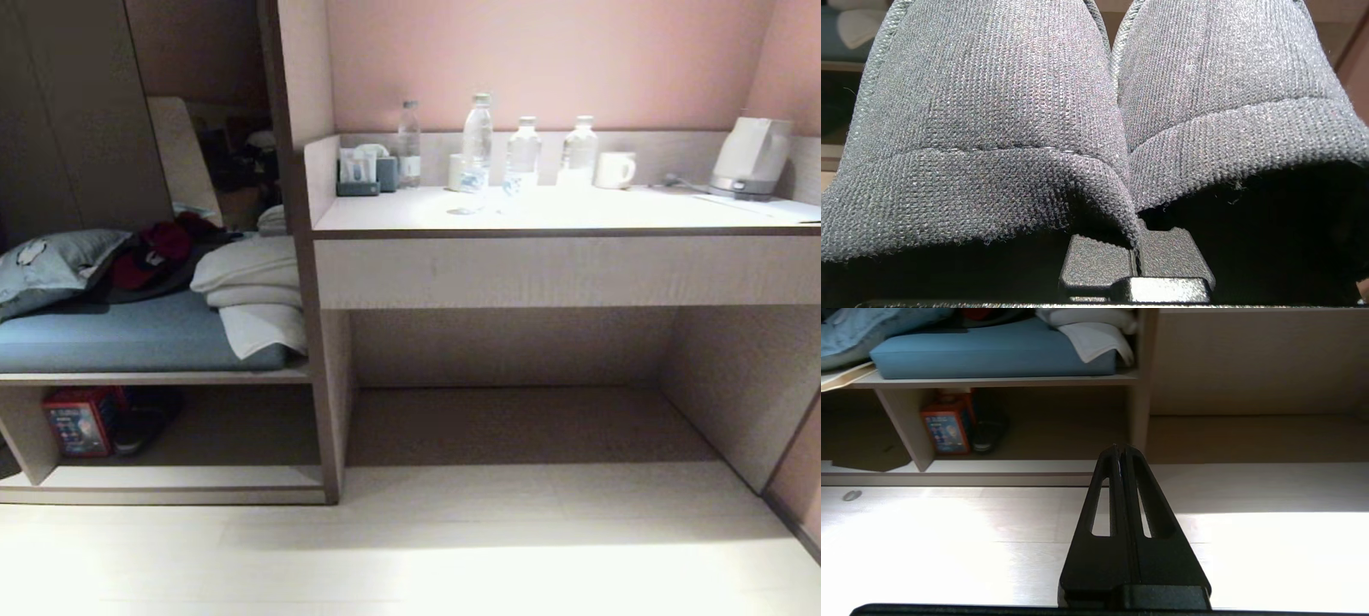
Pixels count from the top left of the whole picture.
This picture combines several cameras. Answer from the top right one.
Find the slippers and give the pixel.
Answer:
[1095,107]

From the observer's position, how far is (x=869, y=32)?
75.5 centimetres
